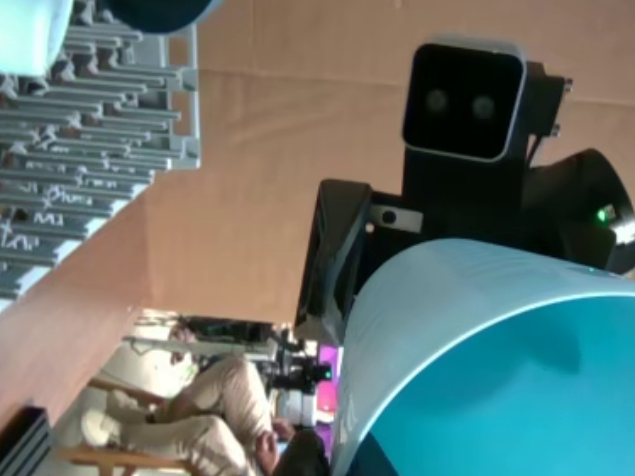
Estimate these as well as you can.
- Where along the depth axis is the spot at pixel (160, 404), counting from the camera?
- ~2.173 meters
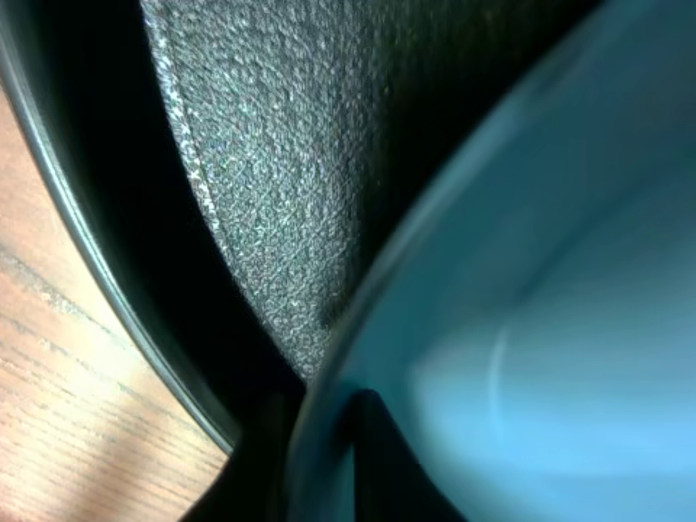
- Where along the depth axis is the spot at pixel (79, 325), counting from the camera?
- ~0.123 meters
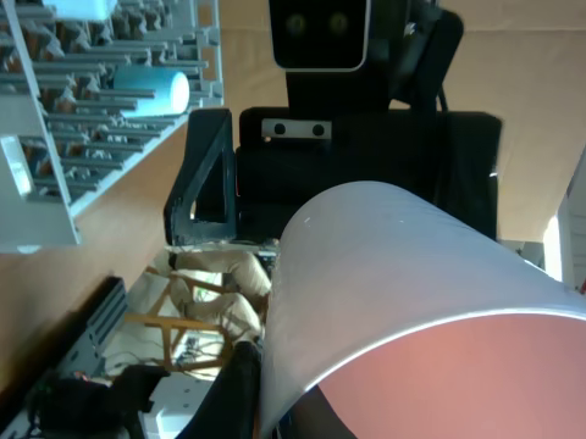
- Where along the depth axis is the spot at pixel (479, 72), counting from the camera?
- ~0.725 meters
